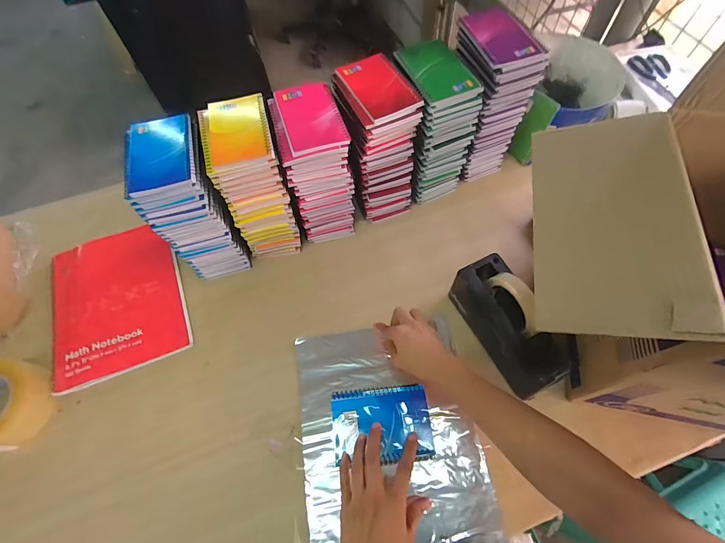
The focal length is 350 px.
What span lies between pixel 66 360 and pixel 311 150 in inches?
20.63

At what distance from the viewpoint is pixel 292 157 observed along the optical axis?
485mm

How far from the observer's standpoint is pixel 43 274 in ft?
2.275

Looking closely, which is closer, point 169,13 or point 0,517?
point 0,517

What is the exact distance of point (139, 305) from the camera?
62.8cm

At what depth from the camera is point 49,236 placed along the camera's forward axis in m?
0.725

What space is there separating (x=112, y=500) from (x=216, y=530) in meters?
0.159

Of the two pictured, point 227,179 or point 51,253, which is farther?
point 51,253

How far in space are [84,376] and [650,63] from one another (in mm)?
1318

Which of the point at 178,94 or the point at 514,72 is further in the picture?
the point at 178,94

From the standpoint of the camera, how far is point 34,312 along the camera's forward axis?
2.205 ft

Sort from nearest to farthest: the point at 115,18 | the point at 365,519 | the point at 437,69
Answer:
the point at 365,519 → the point at 437,69 → the point at 115,18

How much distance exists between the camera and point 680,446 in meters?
0.487

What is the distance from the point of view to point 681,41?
927mm

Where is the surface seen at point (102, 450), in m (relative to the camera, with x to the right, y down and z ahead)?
(-0.396, 0.273, 0.538)

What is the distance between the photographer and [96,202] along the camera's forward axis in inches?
29.36

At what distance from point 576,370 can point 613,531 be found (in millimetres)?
263

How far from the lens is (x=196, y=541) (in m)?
0.540

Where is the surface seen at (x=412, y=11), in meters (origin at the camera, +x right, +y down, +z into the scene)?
(0.309, -1.620, 2.198)

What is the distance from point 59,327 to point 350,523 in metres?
0.586

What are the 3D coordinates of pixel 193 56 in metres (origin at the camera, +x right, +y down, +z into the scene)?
(-0.875, -1.111, 1.820)

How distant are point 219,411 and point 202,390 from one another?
1.78 inches

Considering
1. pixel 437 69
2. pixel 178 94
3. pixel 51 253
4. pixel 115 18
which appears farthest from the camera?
pixel 178 94
